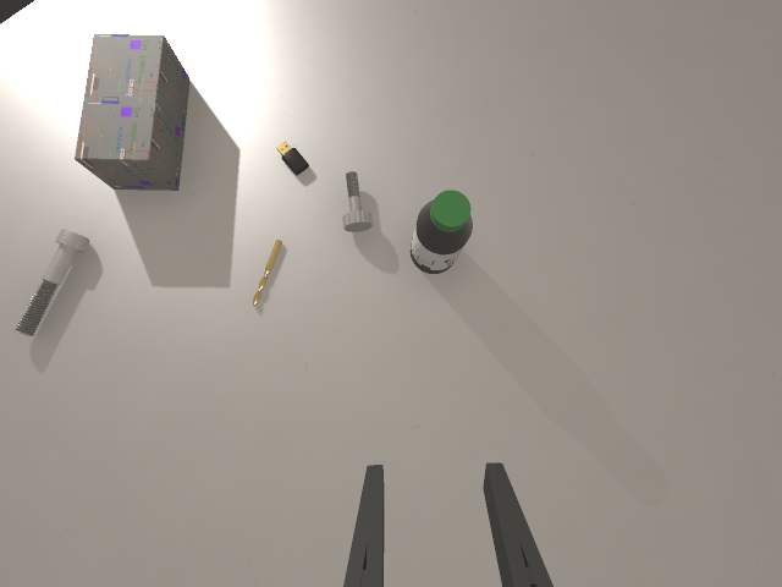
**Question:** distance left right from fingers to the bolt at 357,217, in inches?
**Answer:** 1.6 inches to the left

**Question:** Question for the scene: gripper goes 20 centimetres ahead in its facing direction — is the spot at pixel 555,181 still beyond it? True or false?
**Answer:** true

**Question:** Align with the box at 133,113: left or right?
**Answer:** left

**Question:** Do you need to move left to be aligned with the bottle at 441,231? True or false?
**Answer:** false

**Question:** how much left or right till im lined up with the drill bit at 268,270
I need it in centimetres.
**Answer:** 13.0 centimetres to the left

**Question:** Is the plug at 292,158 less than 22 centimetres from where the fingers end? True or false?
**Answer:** false

